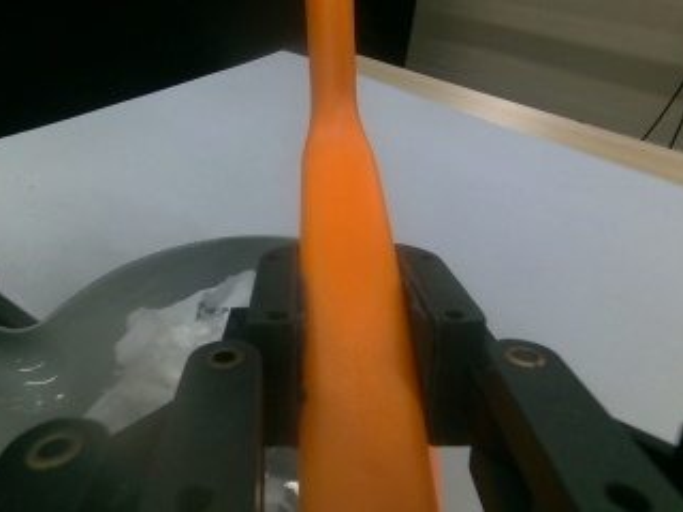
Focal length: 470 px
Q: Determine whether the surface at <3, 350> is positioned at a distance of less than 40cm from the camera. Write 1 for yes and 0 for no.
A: 1
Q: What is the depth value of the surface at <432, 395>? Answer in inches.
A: 3.1in
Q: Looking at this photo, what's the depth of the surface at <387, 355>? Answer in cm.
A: 8.3cm
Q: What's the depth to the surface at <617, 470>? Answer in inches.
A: 2.0in
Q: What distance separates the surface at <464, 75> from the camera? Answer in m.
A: 1.501m
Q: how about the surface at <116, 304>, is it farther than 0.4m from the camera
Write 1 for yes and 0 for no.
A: 0
